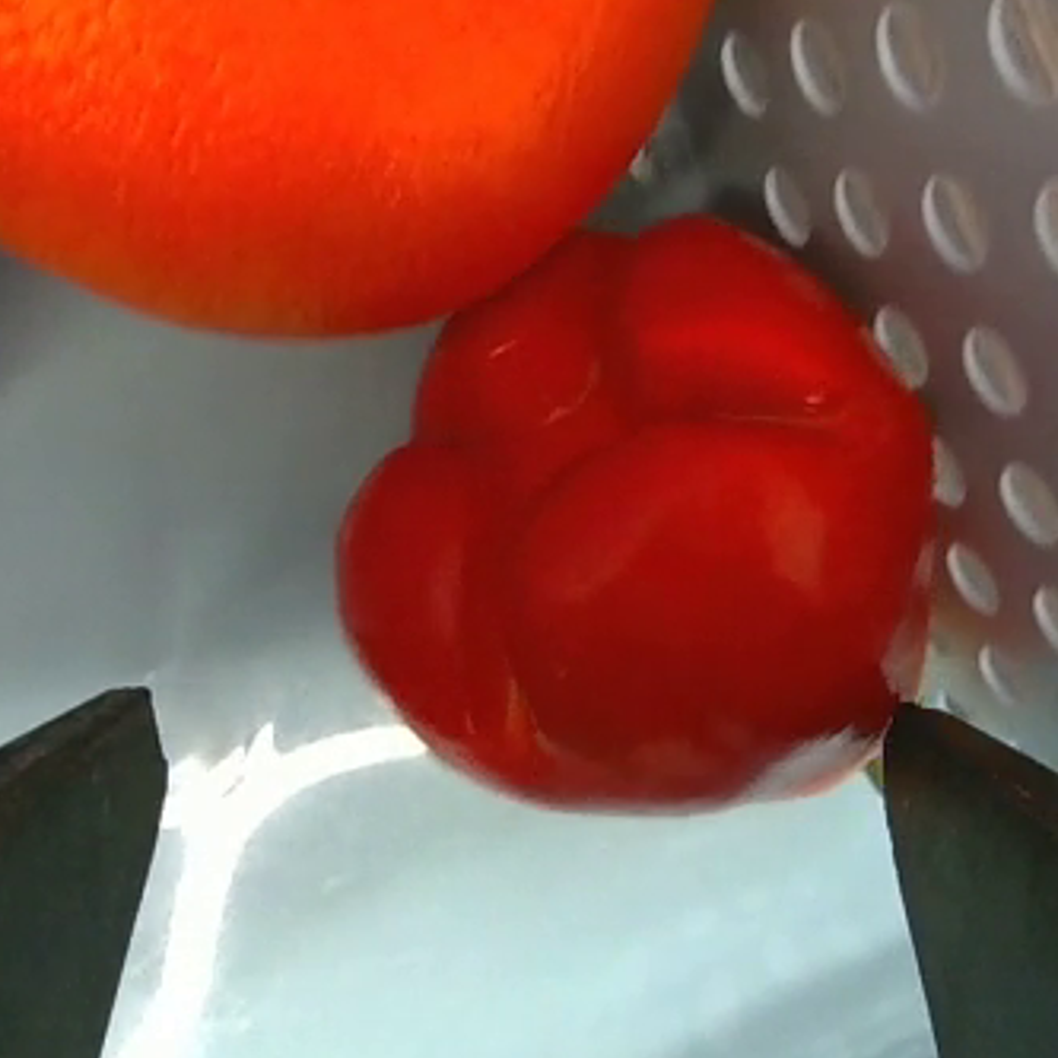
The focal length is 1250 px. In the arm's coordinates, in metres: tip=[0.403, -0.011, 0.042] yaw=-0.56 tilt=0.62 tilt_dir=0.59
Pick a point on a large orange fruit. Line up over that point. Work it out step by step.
Large orange fruit: pixel (236, 42)
Where the gripper would land: (520, 728)
Error right in the image ≈ -0.032 m
Error up in the image ≈ 0.071 m
Image right, in the arm's axes = (cos(yaw), sin(yaw)) = (cos(-0.56), sin(-0.56)) = (0.847, -0.531)
Image up, in the arm's axes = (-sin(yaw), cos(yaw)) = (0.531, 0.847)
Move = error right × image right + error up × image up = -0.032 × (0.847, -0.531) + 0.071 × (0.531, 0.847) = (0.011, 0.077) m
Target = tip + move = (0.403, -0.011) + (0.011, 0.077) = (0.414, 0.066) m
Distance to move = √(0.011² + 0.077²) = 0.078 m
Lined up before moving (within 0.02 m)? 0.078 ≥ 0.02, so no
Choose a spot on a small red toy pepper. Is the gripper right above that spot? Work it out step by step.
Small red toy pepper: pixel (646, 522)
Where the gripper would land: (520, 728)
Error right in the image ≈ 0.003 m
Error up in the image ≈ 0.033 m
Image right, in the arm's axes = (cos(yaw), sin(yaw)) = (cos(-0.56), sin(-0.56)) = (0.847, -0.531)
Image up, in the arm's axes = (-sin(yaw), cos(yaw)) = (0.531, 0.847)
Move = error right × image right + error up × image up = 0.003 × (0.847, -0.531) + 0.033 × (0.531, 0.847) = (0.020, 0.026) m
Target = tip + move = (0.403, -0.011) + (0.020, 0.026) = (0.423, 0.015) m
Distance to move = √(0.020² + 0.026²) = 0.033 m
Lined up (within 0.02 m)? 0.033 ≥ 0.02, so no
